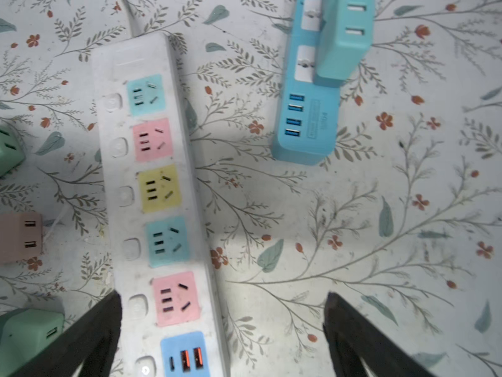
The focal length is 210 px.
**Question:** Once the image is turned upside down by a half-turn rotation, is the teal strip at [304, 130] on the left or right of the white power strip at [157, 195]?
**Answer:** left

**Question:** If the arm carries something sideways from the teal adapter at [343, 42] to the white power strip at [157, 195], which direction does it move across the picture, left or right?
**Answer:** left

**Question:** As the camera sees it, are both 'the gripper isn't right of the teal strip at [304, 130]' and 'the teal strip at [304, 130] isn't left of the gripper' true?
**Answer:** yes

